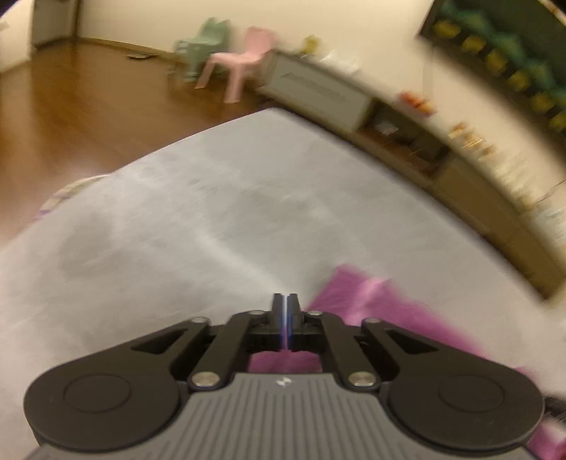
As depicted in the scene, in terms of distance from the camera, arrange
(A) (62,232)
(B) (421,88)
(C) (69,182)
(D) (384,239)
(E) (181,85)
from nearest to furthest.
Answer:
(A) (62,232) → (D) (384,239) → (C) (69,182) → (B) (421,88) → (E) (181,85)

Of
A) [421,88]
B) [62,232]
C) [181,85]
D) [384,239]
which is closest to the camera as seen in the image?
[62,232]

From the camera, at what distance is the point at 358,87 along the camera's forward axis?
45.10 inches

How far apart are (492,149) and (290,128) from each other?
147.4 cm

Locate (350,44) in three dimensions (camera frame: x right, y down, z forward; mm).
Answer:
(413, -1244, 1297)

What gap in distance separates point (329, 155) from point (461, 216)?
1.147m

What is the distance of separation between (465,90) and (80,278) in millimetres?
1772

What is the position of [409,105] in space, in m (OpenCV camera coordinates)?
(0.686, -0.747, 1.208)

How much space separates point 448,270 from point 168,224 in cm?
36.2

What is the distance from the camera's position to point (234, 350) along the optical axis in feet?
0.231

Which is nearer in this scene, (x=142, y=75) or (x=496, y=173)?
(x=496, y=173)

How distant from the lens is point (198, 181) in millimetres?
290

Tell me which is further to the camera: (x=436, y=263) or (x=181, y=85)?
(x=181, y=85)

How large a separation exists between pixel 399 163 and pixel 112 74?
2.361 m

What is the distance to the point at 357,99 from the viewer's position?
118.3cm

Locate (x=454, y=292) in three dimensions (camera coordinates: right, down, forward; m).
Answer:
(0.229, 0.069, 0.299)

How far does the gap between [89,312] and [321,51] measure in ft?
6.107

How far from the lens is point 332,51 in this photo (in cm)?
138.2

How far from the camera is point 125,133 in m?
1.108

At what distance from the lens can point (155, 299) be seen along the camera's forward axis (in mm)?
188

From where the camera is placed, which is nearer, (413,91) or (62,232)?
(62,232)

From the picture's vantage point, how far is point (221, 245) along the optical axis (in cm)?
24.2

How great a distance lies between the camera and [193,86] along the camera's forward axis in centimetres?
165.3
